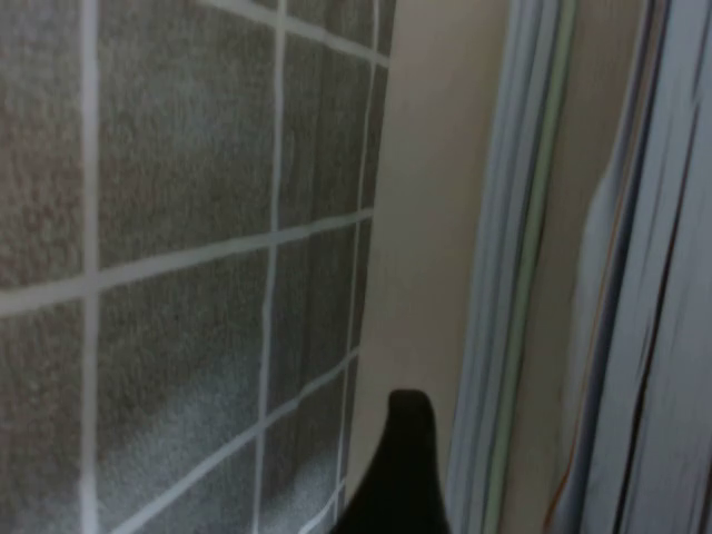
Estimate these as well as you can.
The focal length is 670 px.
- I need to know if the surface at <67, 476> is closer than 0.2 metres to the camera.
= yes
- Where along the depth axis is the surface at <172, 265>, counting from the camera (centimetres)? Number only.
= 13.7
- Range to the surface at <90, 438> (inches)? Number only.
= 4.8
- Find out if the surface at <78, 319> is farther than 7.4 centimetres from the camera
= yes
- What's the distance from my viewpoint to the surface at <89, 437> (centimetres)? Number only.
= 12.2
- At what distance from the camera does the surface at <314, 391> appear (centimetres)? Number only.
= 20.7
